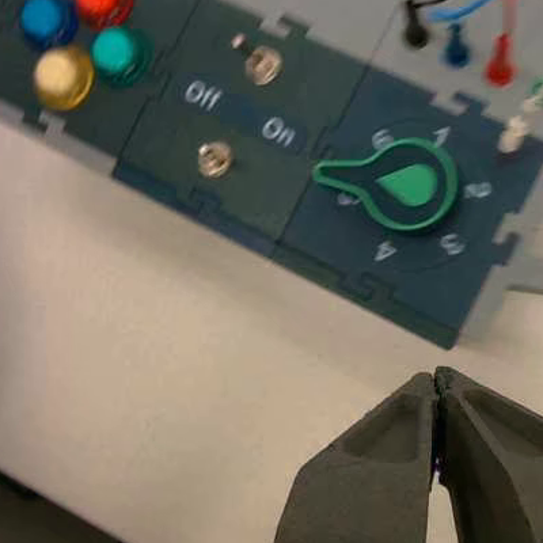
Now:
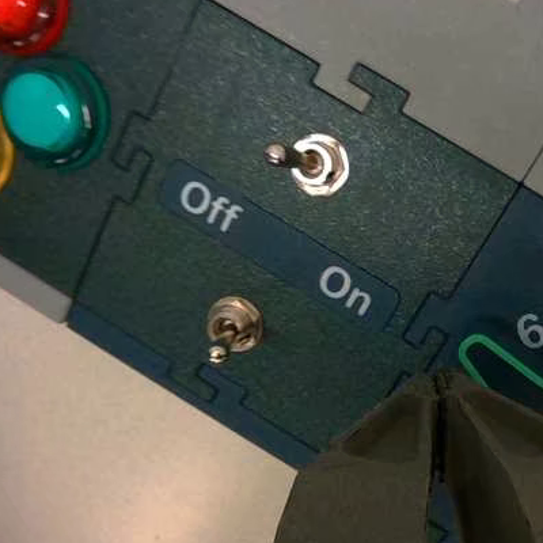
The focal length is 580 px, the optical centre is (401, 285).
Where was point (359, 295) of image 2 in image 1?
[285, 134]
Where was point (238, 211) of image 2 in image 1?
[219, 95]
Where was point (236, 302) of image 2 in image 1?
[217, 144]
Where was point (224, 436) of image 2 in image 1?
[205, 327]
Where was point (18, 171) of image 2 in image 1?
[93, 89]
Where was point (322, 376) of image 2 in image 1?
[266, 184]
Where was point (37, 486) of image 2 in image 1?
[57, 391]
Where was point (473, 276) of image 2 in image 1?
[347, 114]
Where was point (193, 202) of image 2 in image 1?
[193, 95]
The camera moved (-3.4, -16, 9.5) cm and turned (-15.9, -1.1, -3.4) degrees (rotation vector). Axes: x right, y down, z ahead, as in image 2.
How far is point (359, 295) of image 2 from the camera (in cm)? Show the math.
Same point in image 1: (285, 134)
Lens distortion: small
Corrected for the turn = (285, 134) rotated by (15.9, 1.1, 3.4) degrees = (298, -63)
Parallax in y = -63 - 295 = -358 px
Pixels from centre = -63 - 285 = -348 px
Depth = (focal length × move down - pixels from centre × move ahead) / parallax = (580 × (-16) - (-348) × 9.5) / (-358) = (-9280 - (-3306)) / (-358) = -5974 / (-358) = 16.7 cm
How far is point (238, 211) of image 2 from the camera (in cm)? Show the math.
Same point in image 1: (219, 95)
Lens distortion: small
Corrected for the turn = (219, 95) rotated by (15.9, 1.1, 3.4) degrees = (224, -117)
Parallax in y = -117 - 211 = -328 px
Pixels from centre = -117 - 285 = -402 px
Depth = (focal length × move down - pixels from centre × move ahead) / parallax = (580 × (-16) - (-402) × 9.5) / (-328) = (-9280 - (-3819)) / (-328) = -5461 / (-328) = 16.6 cm
